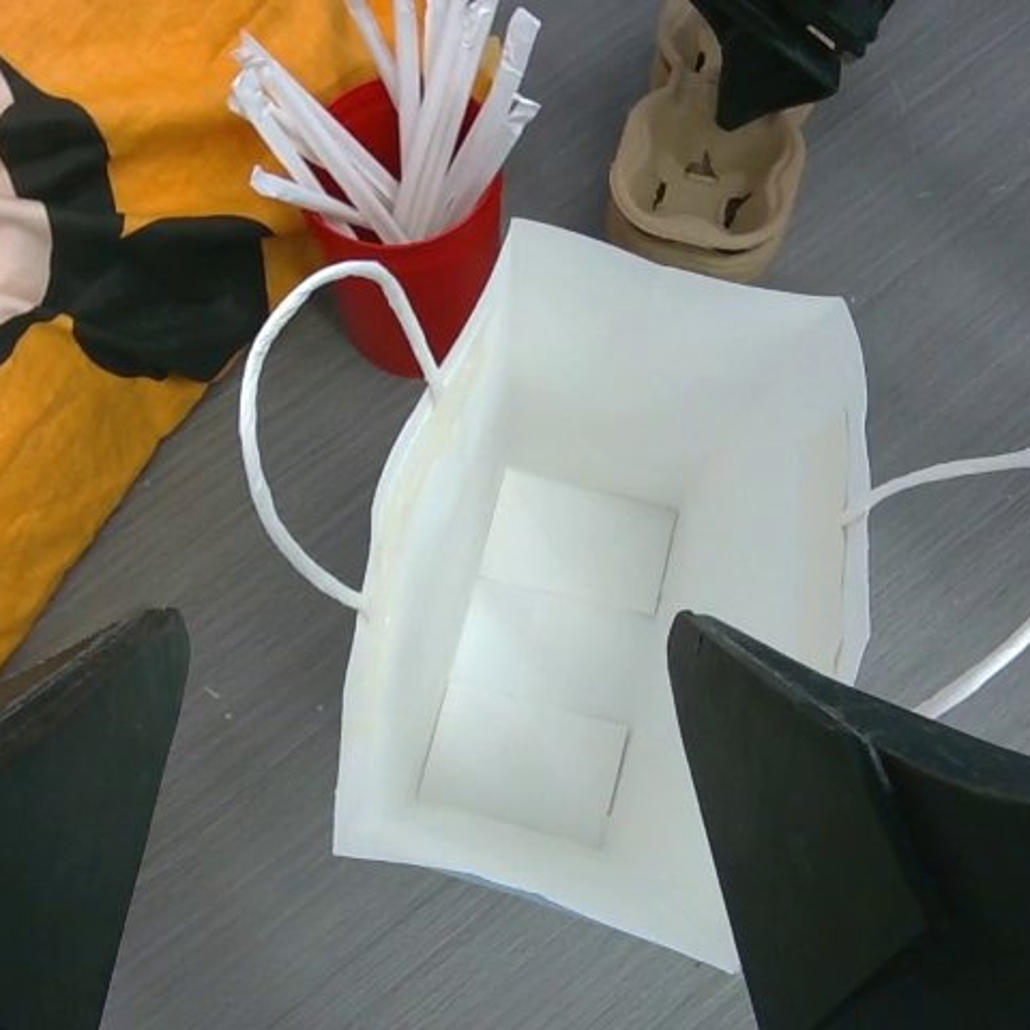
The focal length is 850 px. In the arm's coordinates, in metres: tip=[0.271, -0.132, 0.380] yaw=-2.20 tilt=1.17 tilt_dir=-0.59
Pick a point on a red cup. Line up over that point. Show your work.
Red cup: pixel (445, 269)
Spot straight below the gripper: (485, 727)
Gap right in the picture ~ -0.014 m
Gap up in the picture ~ 0.228 m
Picture right, in the arm's axes = (cos(yaw), sin(yaw)) = (cos(-2.20), sin(-2.20)) = (-0.589, -0.808)
Picture up, in the arm's axes = (-sin(yaw), cos(yaw)) = (0.808, -0.589)
Move = gap right * picture right + gap up * picture up = -0.014 * (-0.589, -0.808) + 0.228 * (0.808, -0.589) = (0.192, -0.123) m
Target = tip + move = (0.271, -0.132) + (0.192, -0.123) = (0.463, -0.255) m
Distance to move = sqrt(0.192**2 + (-0.123)**2) = 0.228 m
Already lined up (within 0.02 m)? 0.228 >= 0.02, so no
